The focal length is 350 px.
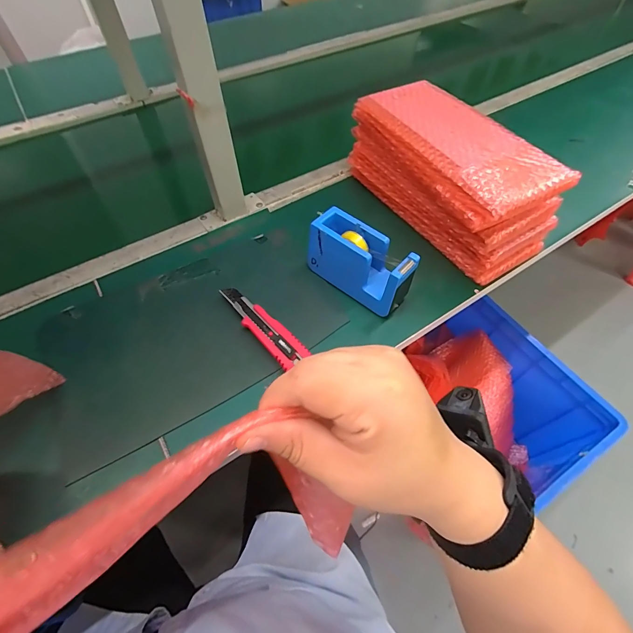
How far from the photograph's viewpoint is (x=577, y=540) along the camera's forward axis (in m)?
0.93

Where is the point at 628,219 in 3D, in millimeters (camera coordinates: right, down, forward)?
(1400, -434, 1553)

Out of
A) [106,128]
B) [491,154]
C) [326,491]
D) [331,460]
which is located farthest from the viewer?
[106,128]

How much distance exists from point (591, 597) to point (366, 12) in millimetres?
1393

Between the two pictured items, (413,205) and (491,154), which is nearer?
(491,154)

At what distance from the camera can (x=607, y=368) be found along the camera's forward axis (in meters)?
1.25

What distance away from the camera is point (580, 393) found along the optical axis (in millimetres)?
786

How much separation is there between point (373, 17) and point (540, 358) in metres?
1.13

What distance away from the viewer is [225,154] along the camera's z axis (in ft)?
1.47

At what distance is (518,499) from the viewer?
0.618 feet

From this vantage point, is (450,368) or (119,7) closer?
(119,7)

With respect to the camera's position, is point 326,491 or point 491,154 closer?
point 326,491

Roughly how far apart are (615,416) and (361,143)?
2.509 ft

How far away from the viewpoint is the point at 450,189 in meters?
0.41

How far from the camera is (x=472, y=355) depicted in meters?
0.93

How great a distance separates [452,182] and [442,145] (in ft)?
0.18

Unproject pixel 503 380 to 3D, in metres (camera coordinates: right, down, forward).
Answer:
(0.486, 0.167, 0.899)

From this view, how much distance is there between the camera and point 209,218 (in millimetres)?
525

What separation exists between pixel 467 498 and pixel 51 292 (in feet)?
1.69

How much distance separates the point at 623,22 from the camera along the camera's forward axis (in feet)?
4.79

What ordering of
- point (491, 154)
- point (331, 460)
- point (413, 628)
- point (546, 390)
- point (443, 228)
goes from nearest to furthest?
point (331, 460)
point (491, 154)
point (443, 228)
point (413, 628)
point (546, 390)

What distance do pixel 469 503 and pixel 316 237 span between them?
320 mm

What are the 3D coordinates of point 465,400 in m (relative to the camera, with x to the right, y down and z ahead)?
(0.105, 0.059, 0.243)
